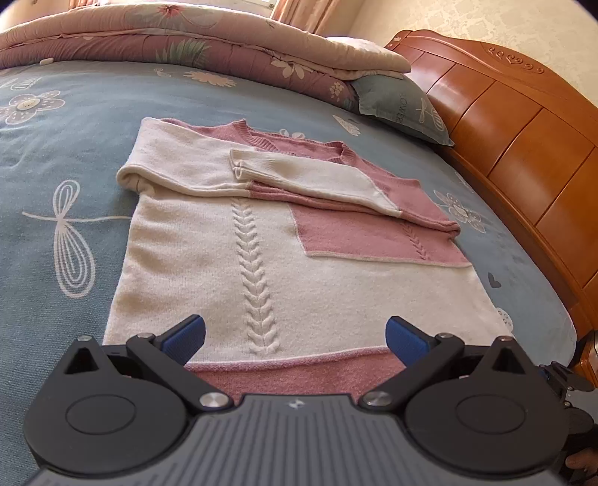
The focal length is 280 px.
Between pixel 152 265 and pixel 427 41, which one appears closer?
pixel 152 265

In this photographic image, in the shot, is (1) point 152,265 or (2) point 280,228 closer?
(1) point 152,265

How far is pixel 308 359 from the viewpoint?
175 mm

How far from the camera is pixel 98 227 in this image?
185 mm

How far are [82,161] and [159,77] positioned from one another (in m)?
0.432

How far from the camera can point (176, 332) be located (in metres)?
0.109

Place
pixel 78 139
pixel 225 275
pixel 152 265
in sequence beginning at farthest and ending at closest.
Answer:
pixel 78 139
pixel 225 275
pixel 152 265

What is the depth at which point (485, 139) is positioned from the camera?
0.797 m

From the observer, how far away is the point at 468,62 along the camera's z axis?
0.877 metres

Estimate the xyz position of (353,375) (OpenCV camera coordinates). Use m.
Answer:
(0.040, 0.086, 0.177)

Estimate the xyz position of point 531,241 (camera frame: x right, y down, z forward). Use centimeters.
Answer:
(72.7, -3.3, 63.2)

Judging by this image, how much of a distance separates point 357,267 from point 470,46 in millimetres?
1425

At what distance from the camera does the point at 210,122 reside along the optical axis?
399 mm

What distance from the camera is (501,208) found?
735 millimetres

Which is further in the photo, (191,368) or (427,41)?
(427,41)

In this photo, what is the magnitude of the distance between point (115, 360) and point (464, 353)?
12.7 centimetres

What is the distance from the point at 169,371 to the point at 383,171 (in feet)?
1.683

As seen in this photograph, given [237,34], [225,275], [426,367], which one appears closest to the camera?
[426,367]

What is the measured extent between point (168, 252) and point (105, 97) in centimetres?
40.5

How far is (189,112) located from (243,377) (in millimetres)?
423

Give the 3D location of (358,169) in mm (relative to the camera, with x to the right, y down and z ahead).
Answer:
(105, -139, 447)

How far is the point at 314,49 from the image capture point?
0.755 meters

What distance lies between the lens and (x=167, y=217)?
0.704 ft
